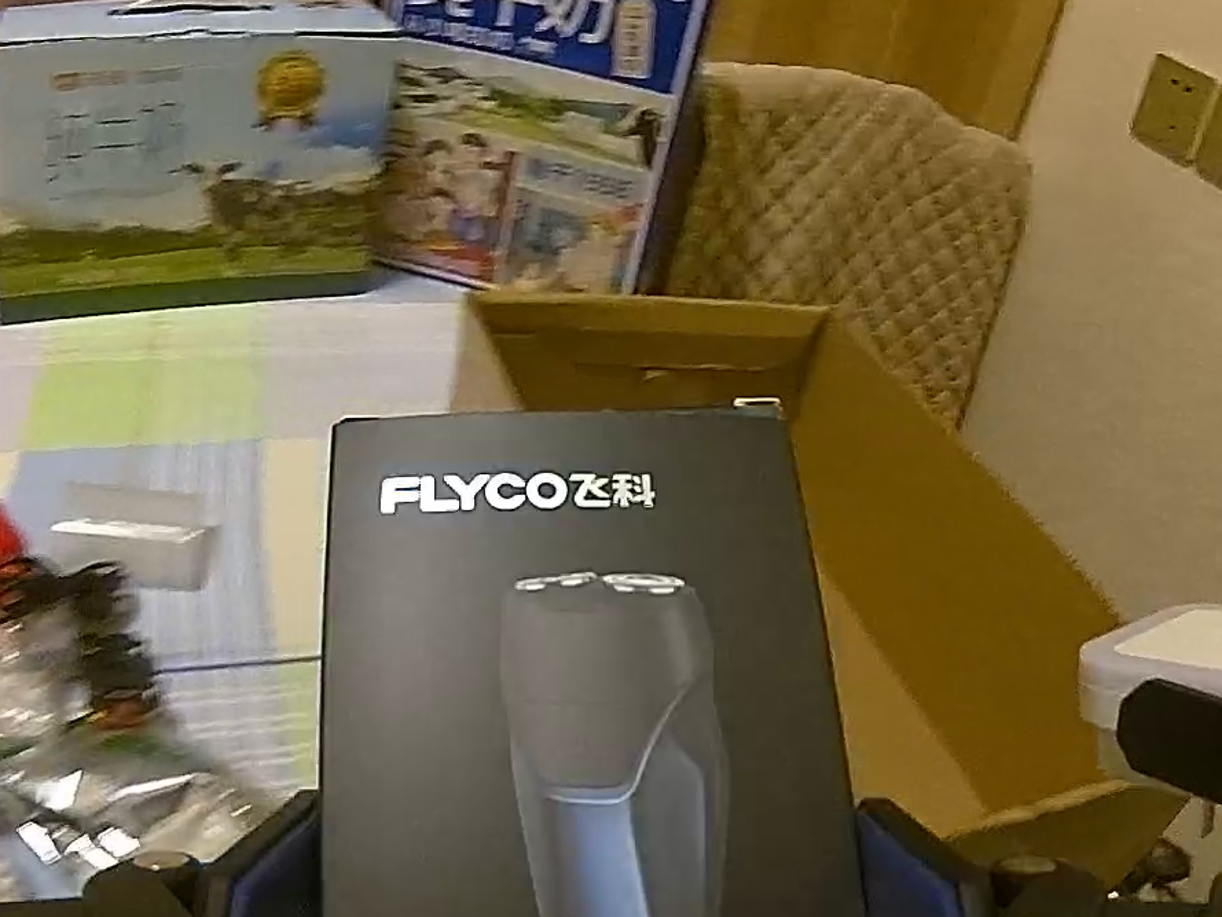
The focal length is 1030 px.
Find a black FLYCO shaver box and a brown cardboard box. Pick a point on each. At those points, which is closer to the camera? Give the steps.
Black FLYCO shaver box: at (590, 806), depth ~ 12.6 cm
Brown cardboard box: at (956, 613), depth ~ 47.8 cm
Depths: 12.6 < 47.8
Closer: black FLYCO shaver box
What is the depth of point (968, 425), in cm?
109.2
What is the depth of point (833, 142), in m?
0.84
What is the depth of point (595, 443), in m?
0.16
